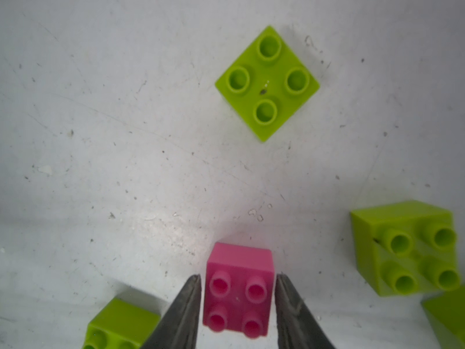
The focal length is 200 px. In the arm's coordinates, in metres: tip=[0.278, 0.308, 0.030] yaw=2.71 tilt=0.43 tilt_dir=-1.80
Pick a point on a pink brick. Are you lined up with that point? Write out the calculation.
Pink brick: pixel (239, 290)
Going straight down, the gripper lands at: (241, 285)
Gap right in the image ≈ 0.000 m
Gap up in the image ≈ 0.003 m
Image right, in the arm's axes = (cos(yaw), sin(yaw)) = (cos(2.71), sin(2.71)) = (-0.908, 0.418)
Image up, in the arm's axes = (-sin(yaw), cos(yaw)) = (-0.418, -0.908)
Move = gap right * image right + gap up * image up = 0.000 * (-0.908, 0.418) + 0.003 * (-0.418, -0.908) = (-0.001, -0.003) m
Goal = tip + move = (0.278, 0.308) + (-0.001, -0.003) = (0.277, 0.305) m
Length of the move = sqrt((-0.001)^2 + (-0.003)^2) = 0.003 m
Lined up (within 0.02 m)? 0.003 < 0.02, so yes
